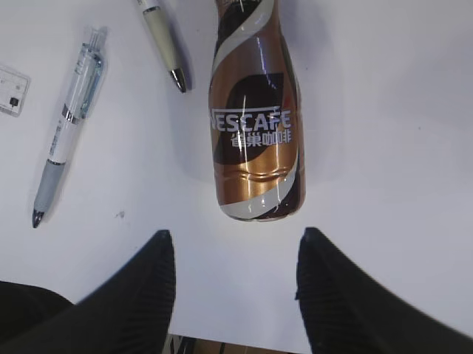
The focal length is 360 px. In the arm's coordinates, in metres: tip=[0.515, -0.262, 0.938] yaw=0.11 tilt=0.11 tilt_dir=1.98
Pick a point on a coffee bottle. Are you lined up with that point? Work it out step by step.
Coffee bottle: pixel (255, 118)
Spot straight below the gripper: (236, 157)
Offset right in the image ≈ 0.010 m
Offset up in the image ≈ 0.022 m
Image right, in the arm's axes = (cos(yaw), sin(yaw)) = (cos(0.11), sin(0.11)) = (0.994, 0.110)
Image up, in the arm's axes = (-sin(yaw), cos(yaw)) = (-0.110, 0.994)
Move = offset right * image right + offset up * image up = 0.010 * (0.994, 0.110) + 0.022 * (-0.110, 0.994) = (0.008, 0.023) m
Goal = tip + move = (0.515, -0.262) + (0.008, 0.023) = (0.523, -0.239) m
Distance to move = sqrt(0.008^2 + 0.023^2) = 0.024 m
Lined up (within 0.02 m)? 0.024 >= 0.02, so no
